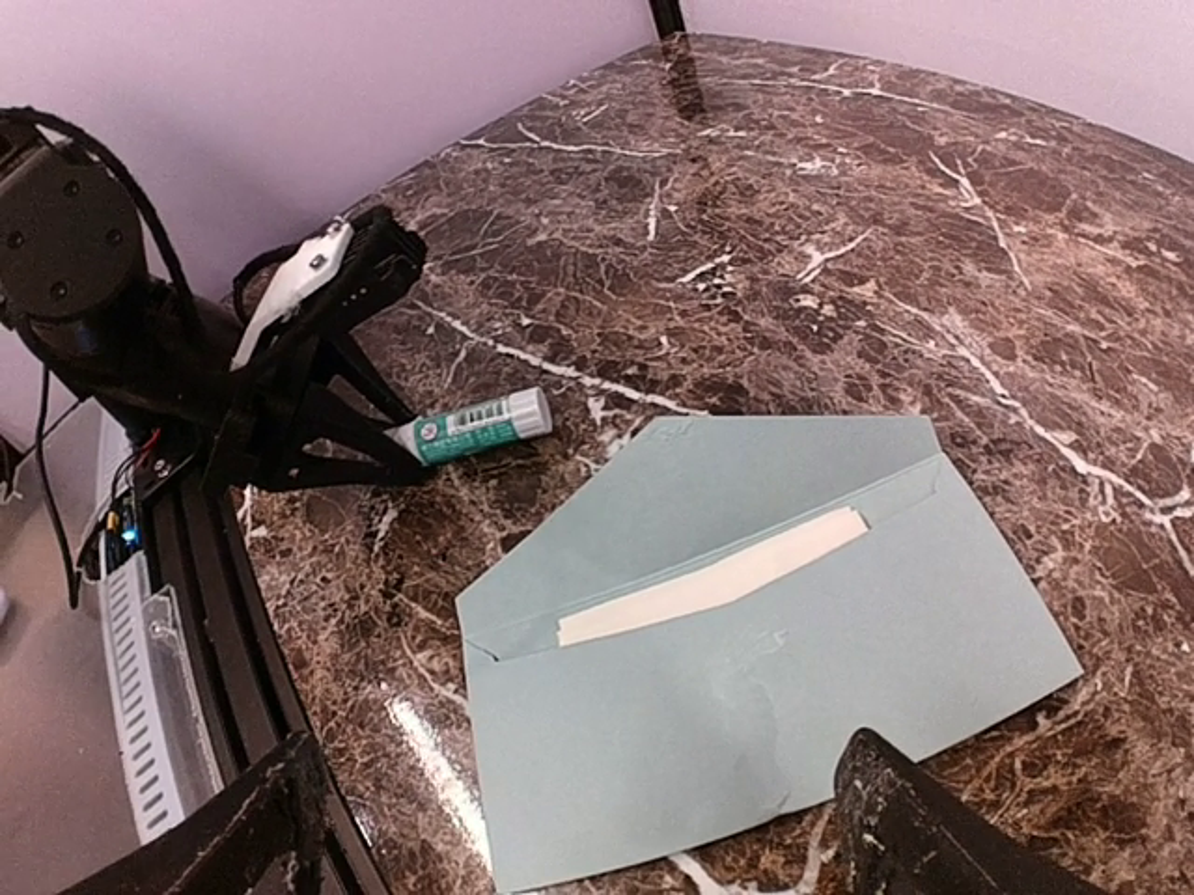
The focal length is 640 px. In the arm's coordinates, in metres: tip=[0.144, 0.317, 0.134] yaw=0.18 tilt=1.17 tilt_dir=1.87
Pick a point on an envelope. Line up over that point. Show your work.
Envelope: at (640, 744)
Where the gripper would land: (679, 838)
Gap right in the image ~ -0.013 m
Gap up in the image ~ 0.036 m
Image right, in the arm's axes = (cos(yaw), sin(yaw)) = (cos(0.18), sin(0.18)) = (0.984, 0.179)
Image up, in the arm's axes = (-sin(yaw), cos(yaw)) = (-0.179, 0.984)
Move = gap right * image right + gap up * image up = -0.013 * (0.984, 0.179) + 0.036 * (-0.179, 0.984) = (-0.019, 0.033) m
Goal = tip + move = (0.144, 0.317) + (-0.019, 0.033) = (0.125, 0.350) m
Length of the move = sqrt((-0.019)**2 + 0.033**2) = 0.038 m
Lined up before moving (within 0.02 m)? 0.038 >= 0.02, so no
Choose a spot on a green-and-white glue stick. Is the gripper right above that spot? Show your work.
Green-and-white glue stick: at (515, 418)
Where the gripper would land: (679, 838)
Gap right in the image ~ -0.064 m
Gap up in the image ~ 0.192 m
Image right, in the arm's axes = (cos(yaw), sin(yaw)) = (cos(0.18), sin(0.18)) = (0.984, 0.179)
Image up, in the arm's axes = (-sin(yaw), cos(yaw)) = (-0.179, 0.984)
Move = gap right * image right + gap up * image up = -0.064 * (0.984, 0.179) + 0.192 * (-0.179, 0.984) = (-0.097, 0.177) m
Goal = tip + move = (0.144, 0.317) + (-0.097, 0.177) = (0.047, 0.494) m
Length of the move = sqrt((-0.097)**2 + 0.177**2) = 0.202 m
Lined up (within 0.02 m)? 0.202 >= 0.02, so no
